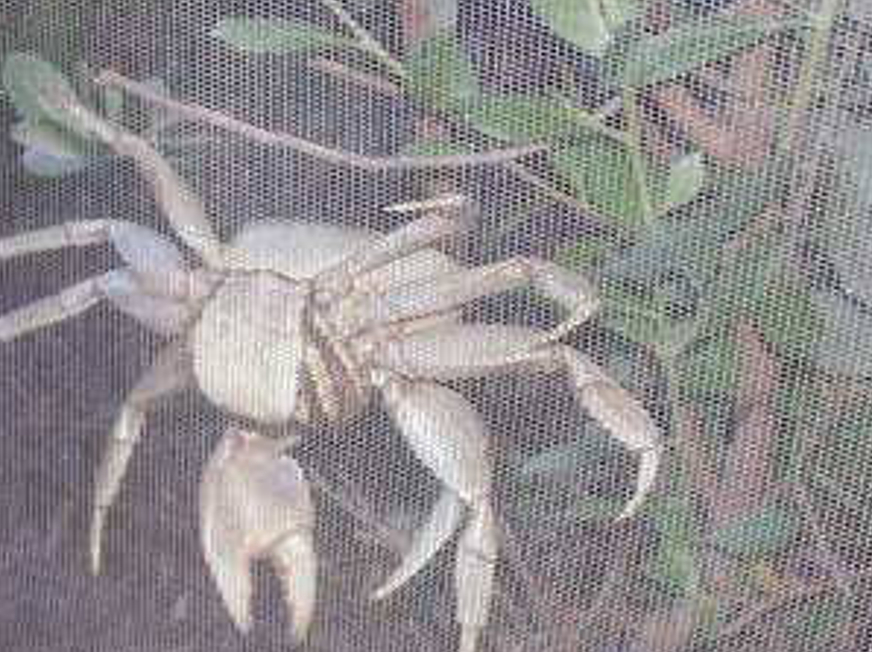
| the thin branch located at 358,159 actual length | 96 millimetres |
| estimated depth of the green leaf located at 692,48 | 453 millimetres |
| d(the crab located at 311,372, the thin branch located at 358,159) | 42 millimetres |
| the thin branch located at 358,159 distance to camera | 494 millimetres |
